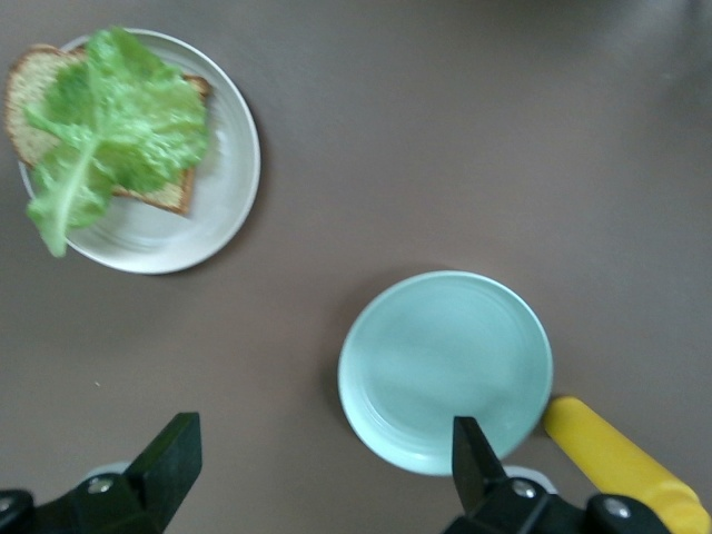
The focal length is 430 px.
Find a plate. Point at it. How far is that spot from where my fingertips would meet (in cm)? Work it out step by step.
Where the fingertips would meet: at (330, 425), depth ≈ 16.4 cm
Plate: at (446, 345), depth ≈ 41.3 cm
Ahead = object depth - fingertip depth = 41.3 - 16.4 = 24.9 cm
Right of the fingertips ≈ 9.5 cm
Down from the fingertips ≈ 1.4 cm
Distance = √(ahead² + right² + down²) = √(24.9² + 9.5² + 1.4²) = 26.7 cm
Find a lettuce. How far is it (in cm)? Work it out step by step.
Pixel: (125, 116)
Edge pixels: (31, 175), (181, 77)
Size in pixels = √((181 - 31)² + (175 - 77)²) = 179 px
Physical size ≈ 13.8 cm
Distance = focal length · physical size / size in pixels = 430 · 13.8 / 179 = 33.2 cm
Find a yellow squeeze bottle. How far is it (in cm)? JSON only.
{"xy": [609, 458], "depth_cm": 34.4}
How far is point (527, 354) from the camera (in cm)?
40.8
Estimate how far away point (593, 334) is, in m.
0.422
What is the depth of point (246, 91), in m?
0.377
